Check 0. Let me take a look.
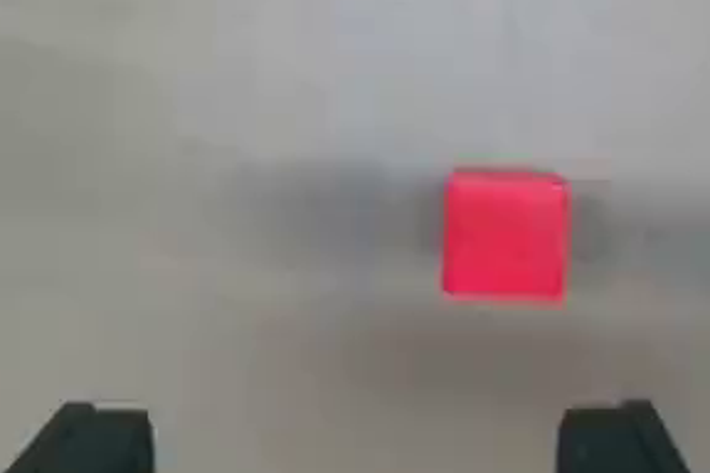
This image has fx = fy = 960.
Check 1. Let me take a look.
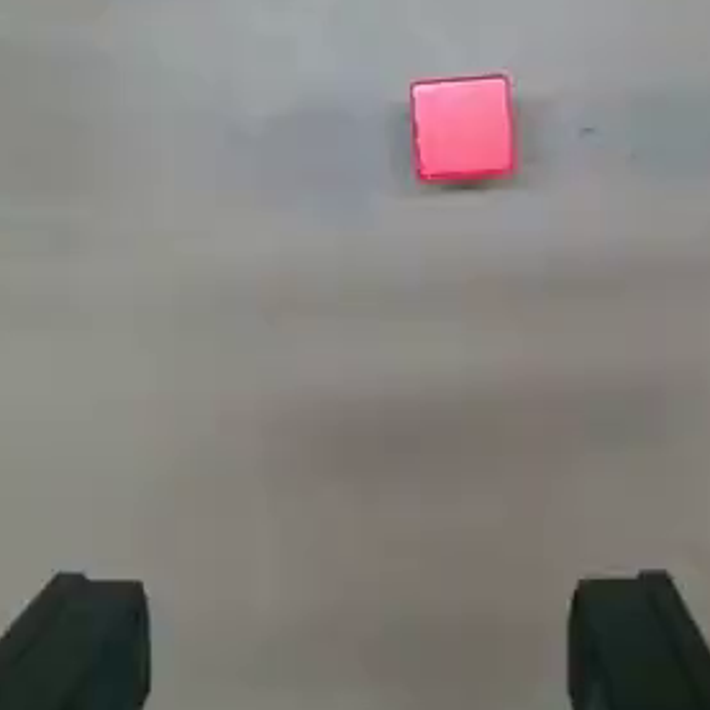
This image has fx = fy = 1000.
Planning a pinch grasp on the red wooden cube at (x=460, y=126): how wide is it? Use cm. 5.2 cm.
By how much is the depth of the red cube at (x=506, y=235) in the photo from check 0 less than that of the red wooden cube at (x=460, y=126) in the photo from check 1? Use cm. 11.4 cm.
